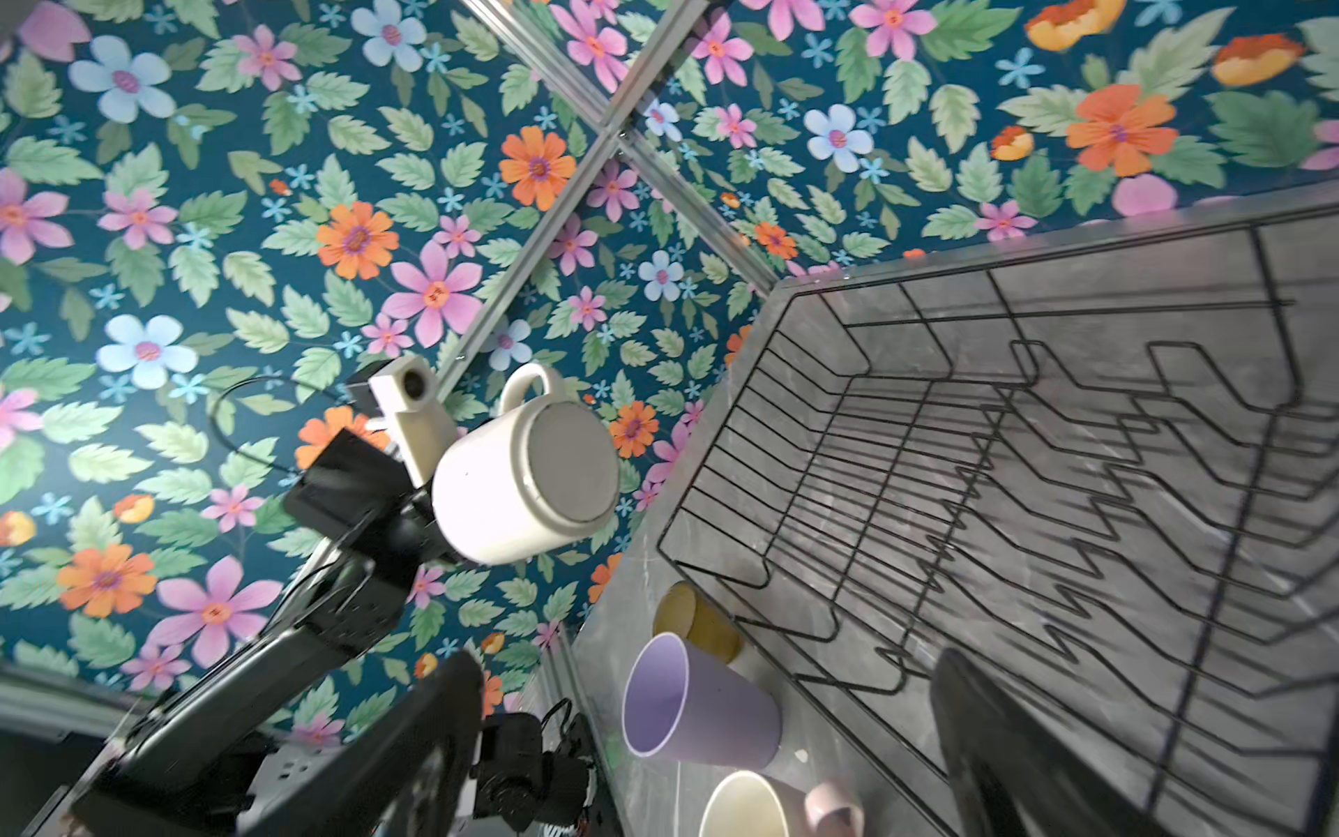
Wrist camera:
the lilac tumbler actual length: 5.6in.
